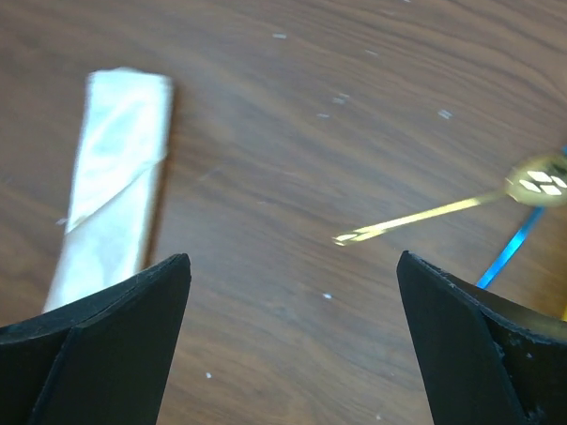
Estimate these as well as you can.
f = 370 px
If you measured from the camera, how much farther would pixel (48, 144) be than pixel (118, 360) (mm)? Tell me briefly.

About 290 mm.

For this image, determine the depth of pixel (14, 152). Report lengths in mm. Tell me briefly.

Estimated at 386 mm.

I'd like the distance from the camera to pixel (512, 363). Report lengths in mm. Tell me briefly.

Close to 70 mm.

